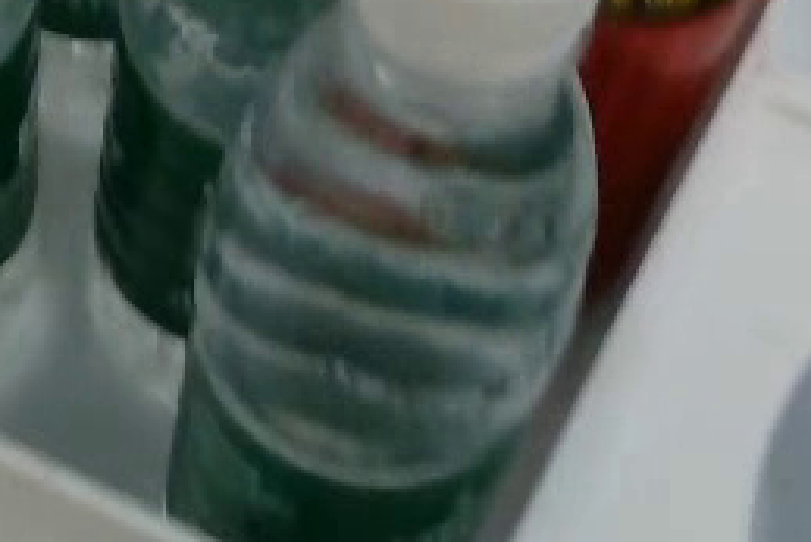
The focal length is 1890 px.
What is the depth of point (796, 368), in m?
0.346
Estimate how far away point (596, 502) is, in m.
0.329
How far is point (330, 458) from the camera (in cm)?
30.7
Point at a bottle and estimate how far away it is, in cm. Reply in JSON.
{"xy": [402, 208], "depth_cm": 27.2}
